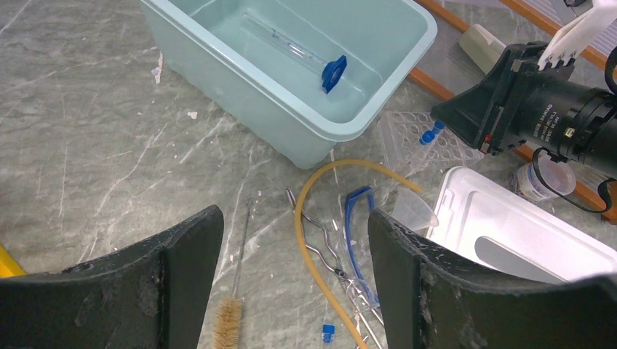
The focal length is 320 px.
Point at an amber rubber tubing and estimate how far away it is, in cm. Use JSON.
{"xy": [350, 161], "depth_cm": 42.4}
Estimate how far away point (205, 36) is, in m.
0.274
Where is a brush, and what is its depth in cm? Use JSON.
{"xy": [225, 334], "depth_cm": 30.5}
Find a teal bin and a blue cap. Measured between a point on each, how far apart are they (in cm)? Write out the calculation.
Teal bin: pixel (380, 32), depth ~ 39.0 cm
Blue cap: pixel (335, 67), depth ~ 42.2 cm
Gap across the image ~ 6.3 cm
Depth gap = 42.2 - 39.0 = 3.2 cm
Straight-line distance = sqrt(gap across the image**2 + depth gap**2) = sqrt(6.3**2 + 3.2**2) = 7.1 cm
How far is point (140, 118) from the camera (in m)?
0.386
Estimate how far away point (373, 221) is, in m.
0.138
